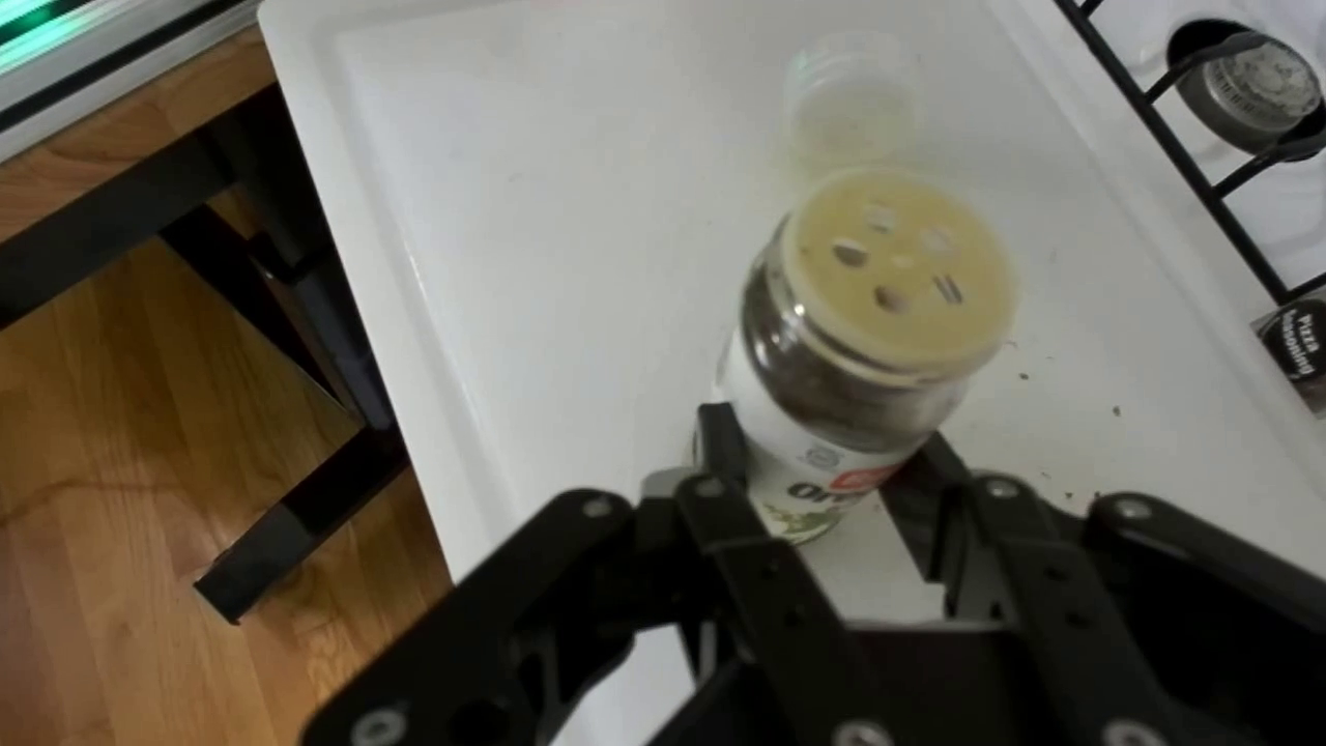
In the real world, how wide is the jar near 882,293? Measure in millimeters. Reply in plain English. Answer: The breadth of the jar near 882,293 is about 58 millimeters.
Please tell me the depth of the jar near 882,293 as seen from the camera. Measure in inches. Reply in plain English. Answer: The jar near 882,293 appears at a camera distance of 4.6 inches.
